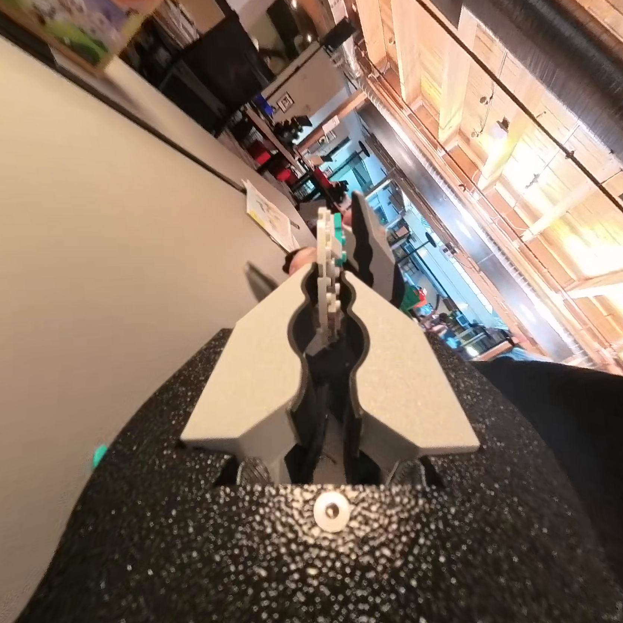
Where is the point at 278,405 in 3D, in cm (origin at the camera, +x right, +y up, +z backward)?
(-0.8, -2.2, -7.2)

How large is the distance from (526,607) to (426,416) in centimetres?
3.3

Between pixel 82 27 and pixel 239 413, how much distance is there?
1.377 ft

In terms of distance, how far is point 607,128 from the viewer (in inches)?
74.65

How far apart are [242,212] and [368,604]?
1.640ft

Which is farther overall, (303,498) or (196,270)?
(196,270)

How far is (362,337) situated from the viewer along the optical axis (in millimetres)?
95

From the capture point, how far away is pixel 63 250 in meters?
0.173

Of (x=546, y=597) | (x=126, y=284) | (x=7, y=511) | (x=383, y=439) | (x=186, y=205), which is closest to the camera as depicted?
(x=546, y=597)

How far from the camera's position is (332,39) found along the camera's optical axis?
2784mm

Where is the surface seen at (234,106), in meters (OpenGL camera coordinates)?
(-0.519, 1.392, -2.038)

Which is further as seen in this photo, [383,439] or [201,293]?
[201,293]

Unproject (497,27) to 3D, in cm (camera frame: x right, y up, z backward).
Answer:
(143.5, 219.1, -217.5)

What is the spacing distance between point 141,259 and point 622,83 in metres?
2.914

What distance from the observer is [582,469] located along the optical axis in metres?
0.242

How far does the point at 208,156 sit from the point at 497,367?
53.9cm

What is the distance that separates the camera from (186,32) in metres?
1.963

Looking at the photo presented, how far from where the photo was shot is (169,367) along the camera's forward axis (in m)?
0.184

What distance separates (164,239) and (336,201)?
15.949ft

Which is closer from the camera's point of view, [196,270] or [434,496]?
[434,496]

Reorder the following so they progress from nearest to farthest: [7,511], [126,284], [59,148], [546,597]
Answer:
[546,597], [7,511], [126,284], [59,148]

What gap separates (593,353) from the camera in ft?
15.455

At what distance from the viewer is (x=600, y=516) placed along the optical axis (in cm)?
21.7
